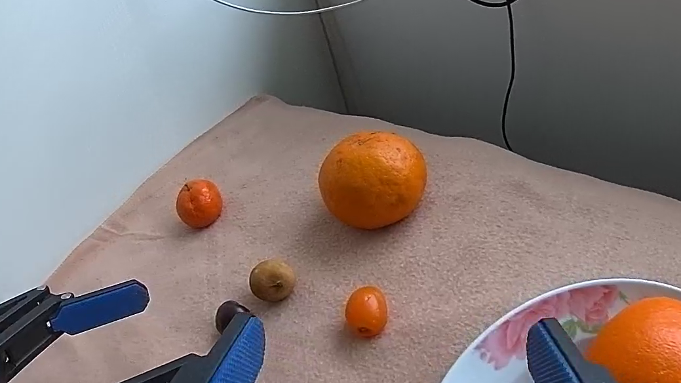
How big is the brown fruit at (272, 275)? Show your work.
True size: about 2.7 cm
Edges: (272, 259), (272, 302)
Size in the image = 302 - 259 = 43 px
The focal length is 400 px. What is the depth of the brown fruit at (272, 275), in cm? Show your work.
Depth = focal length * true size / size in the image = 400 * 2.7 / 43 = 25.1 cm
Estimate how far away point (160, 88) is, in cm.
34.7
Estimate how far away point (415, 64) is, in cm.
46.2
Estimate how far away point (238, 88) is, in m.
0.433
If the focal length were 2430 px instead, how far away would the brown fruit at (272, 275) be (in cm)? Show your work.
Depth = focal length * true size / size in the image = 2430 * 2.7 / 43 = 152.6 cm
